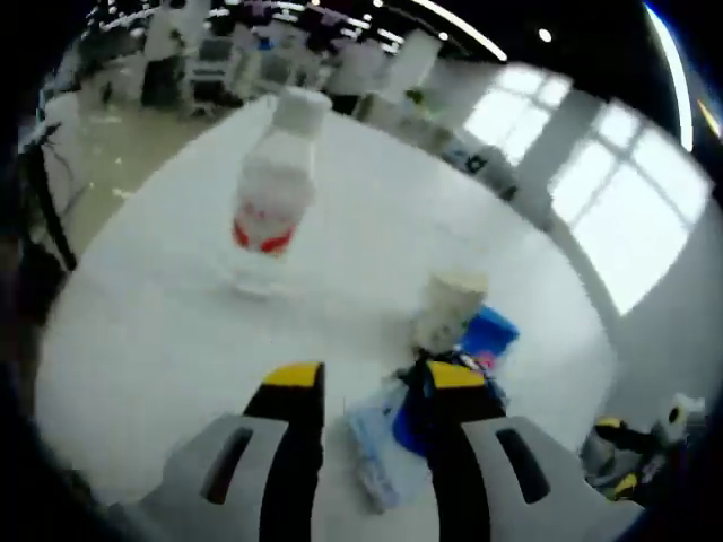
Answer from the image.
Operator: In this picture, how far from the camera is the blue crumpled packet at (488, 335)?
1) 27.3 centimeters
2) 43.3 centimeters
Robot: 1) 27.3 centimeters
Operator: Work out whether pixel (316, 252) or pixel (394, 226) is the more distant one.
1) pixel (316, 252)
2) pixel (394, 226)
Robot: 2) pixel (394, 226)
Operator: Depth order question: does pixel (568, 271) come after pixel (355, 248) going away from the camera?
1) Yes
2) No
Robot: 1) Yes
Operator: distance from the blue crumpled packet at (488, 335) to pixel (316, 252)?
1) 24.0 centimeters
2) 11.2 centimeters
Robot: 1) 24.0 centimeters
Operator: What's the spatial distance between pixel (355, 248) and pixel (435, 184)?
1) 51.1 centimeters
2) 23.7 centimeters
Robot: 1) 51.1 centimeters
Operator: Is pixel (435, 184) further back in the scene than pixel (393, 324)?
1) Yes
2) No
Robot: 1) Yes
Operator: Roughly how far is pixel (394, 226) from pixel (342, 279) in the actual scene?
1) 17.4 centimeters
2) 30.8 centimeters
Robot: 1) 17.4 centimeters
